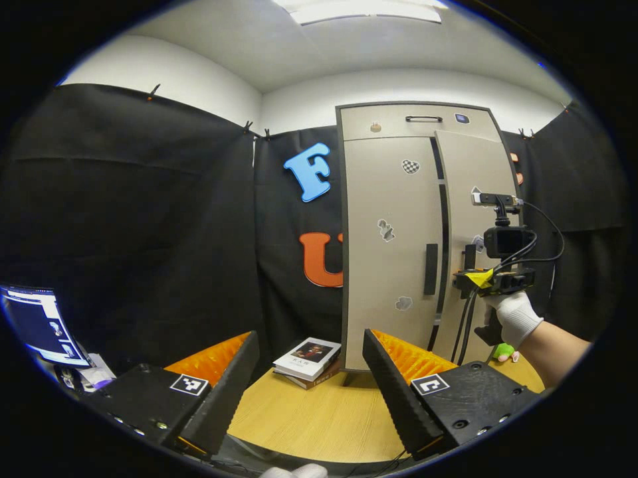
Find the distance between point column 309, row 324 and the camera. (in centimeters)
Relative to the camera, point column 309, row 324 sits at a depth of 109.9 centimeters.
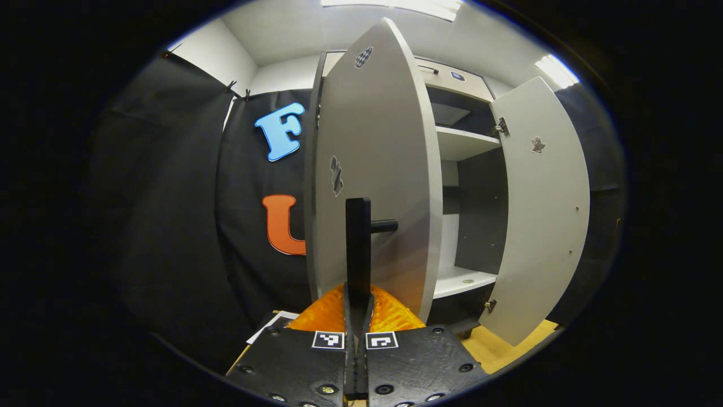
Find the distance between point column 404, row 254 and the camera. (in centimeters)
Relative to the camera, point column 404, row 254 sits at a depth of 13.2 centimeters.
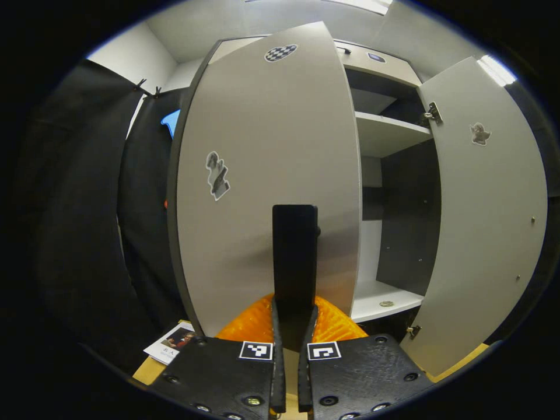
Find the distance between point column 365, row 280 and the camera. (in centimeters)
Relative to the camera, point column 365, row 280 sits at a depth of 53.4 centimeters.
